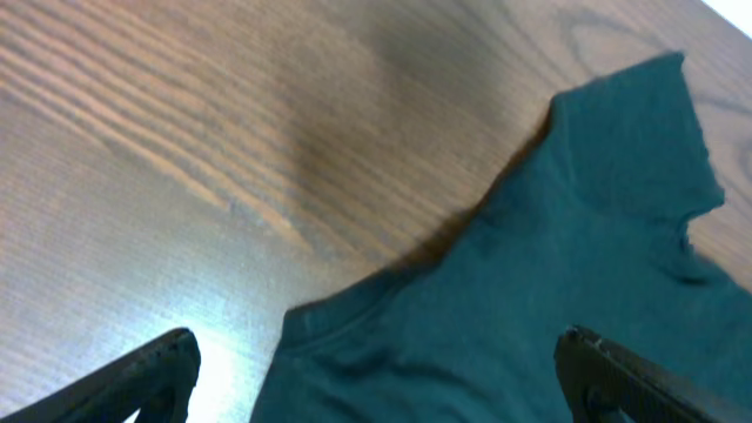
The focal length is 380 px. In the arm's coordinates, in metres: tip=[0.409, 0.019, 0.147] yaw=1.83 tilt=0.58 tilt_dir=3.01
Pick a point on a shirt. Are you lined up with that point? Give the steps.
Shirt: at (564, 270)
Where the gripper would land: (317, 282)
Error right in the picture ≈ 0.185 m
Error up in the picture ≈ 0.007 m
Picture right, in the arm's axes = (cos(yaw), sin(yaw)) = (cos(1.83), sin(1.83)) = (-0.256, 0.967)
Picture up, in the arm's axes = (-sin(yaw), cos(yaw)) = (-0.967, -0.256)
Move = error right * picture right + error up * picture up = 0.185 * (-0.256, 0.967) + 0.007 * (-0.967, -0.256) = (-0.054, 0.177) m
Goal = tip + move = (0.409, 0.019) + (-0.054, 0.177) = (0.355, 0.196) m
Distance to move = sqrt((-0.054)^2 + 0.177^2) = 0.185 m
Lined up (within 0.02 m)? 0.185 >= 0.02, so no
